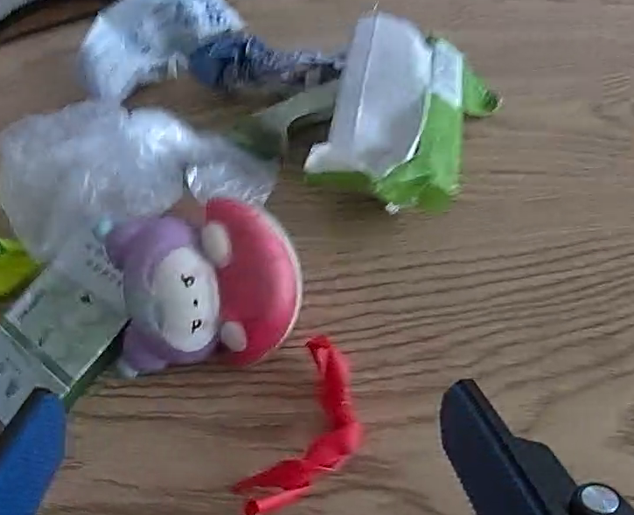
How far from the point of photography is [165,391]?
0.641 feet

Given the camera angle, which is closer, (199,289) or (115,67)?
(199,289)

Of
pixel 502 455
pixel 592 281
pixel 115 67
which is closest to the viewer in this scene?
pixel 502 455

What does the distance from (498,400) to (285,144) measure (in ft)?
0.496

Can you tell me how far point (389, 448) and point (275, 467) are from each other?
0.040 m

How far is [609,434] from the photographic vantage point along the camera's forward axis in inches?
6.66

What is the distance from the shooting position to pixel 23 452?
85 millimetres

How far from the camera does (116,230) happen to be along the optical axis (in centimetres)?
19.3

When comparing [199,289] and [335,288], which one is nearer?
[199,289]

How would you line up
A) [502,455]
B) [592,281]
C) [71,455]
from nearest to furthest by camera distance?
[502,455], [71,455], [592,281]

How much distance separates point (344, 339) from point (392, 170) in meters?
0.068

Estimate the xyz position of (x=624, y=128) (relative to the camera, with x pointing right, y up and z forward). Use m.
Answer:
(0.180, 0.073, 0.267)

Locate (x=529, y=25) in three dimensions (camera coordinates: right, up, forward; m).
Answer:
(0.157, 0.165, 0.341)

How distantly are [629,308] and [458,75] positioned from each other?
5.52 inches

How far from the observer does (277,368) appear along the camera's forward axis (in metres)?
0.199

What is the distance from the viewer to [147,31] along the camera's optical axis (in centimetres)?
30.7

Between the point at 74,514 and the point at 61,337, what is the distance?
2.85 inches

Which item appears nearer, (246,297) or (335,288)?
(246,297)

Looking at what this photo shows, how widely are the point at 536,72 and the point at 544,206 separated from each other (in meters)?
0.118

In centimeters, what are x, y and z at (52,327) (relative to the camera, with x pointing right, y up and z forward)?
(-10.9, -3.0, 20.2)

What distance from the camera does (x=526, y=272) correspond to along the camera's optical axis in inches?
8.48

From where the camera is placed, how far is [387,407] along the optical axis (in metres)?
0.186

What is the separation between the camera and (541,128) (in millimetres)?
271
